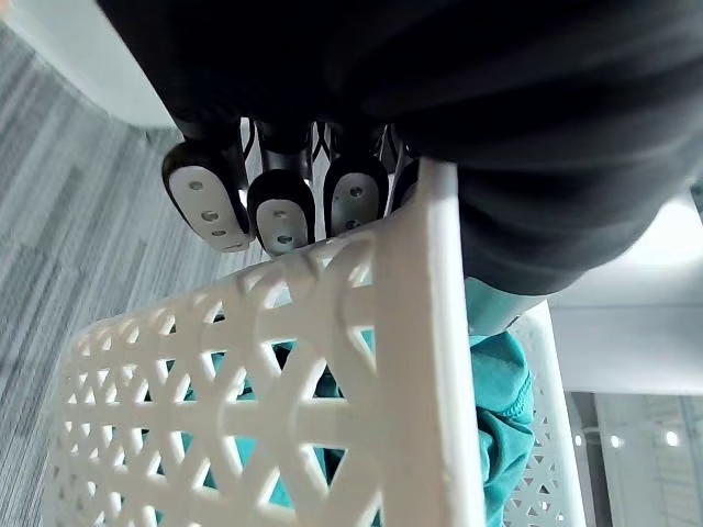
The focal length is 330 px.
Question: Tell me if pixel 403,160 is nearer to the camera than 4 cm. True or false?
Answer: False.

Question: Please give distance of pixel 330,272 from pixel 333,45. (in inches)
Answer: It's about 1.7 in.

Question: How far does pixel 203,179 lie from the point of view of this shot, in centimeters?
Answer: Maybe 9.5 cm.

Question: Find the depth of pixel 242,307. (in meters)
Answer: Maybe 0.095 m.

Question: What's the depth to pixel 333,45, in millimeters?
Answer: About 53 mm.

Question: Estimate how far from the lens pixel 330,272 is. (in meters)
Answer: About 0.077 m.

